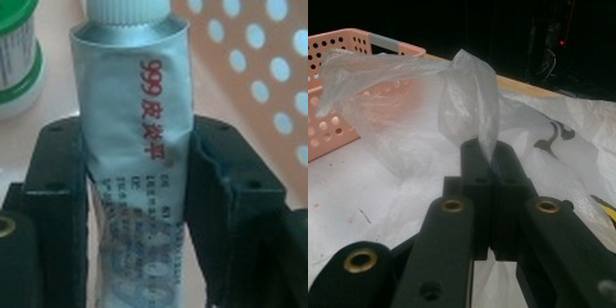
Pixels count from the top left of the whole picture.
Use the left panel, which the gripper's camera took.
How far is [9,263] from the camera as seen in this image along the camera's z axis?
0.07 m

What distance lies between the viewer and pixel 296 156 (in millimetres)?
183

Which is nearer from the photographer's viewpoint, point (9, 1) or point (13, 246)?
point (13, 246)

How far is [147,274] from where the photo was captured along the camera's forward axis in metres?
0.11

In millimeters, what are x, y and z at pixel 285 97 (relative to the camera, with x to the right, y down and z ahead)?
(46, -20, 174)

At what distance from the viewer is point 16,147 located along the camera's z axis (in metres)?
0.18

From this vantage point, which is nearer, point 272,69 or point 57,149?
point 57,149

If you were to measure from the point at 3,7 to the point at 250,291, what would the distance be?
10.4cm

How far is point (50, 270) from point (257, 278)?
0.120 ft

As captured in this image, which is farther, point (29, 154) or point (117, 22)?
point (29, 154)

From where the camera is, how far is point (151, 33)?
79 millimetres

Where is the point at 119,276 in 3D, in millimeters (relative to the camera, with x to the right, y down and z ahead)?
(-8, 29, 107)

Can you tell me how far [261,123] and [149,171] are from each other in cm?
10.5

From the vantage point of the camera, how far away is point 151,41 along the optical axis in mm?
78

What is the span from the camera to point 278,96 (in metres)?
0.18

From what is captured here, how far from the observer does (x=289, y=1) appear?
0.15m

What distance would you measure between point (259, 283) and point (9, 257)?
0.147 feet
